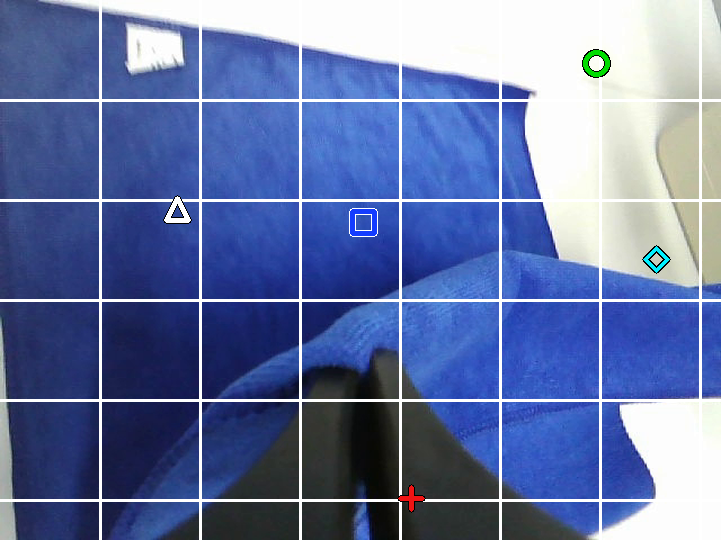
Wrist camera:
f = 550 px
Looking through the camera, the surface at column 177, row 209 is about 26.0 centimetres away.
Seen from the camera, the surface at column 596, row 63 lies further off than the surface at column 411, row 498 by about 42.8 centimetres.
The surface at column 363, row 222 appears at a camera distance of 31.2 centimetres.
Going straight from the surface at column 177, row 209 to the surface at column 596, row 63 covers 40.3 centimetres.
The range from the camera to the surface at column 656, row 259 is 46.4 centimetres.
